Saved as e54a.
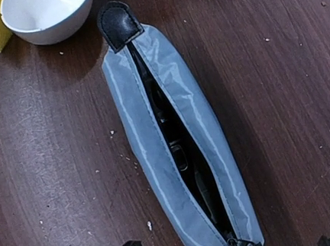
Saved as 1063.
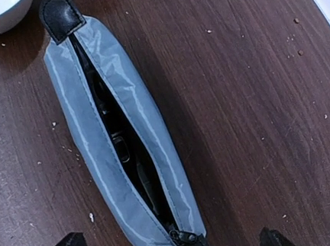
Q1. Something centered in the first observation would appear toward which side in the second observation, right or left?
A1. left

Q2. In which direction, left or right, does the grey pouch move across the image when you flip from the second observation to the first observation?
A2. right

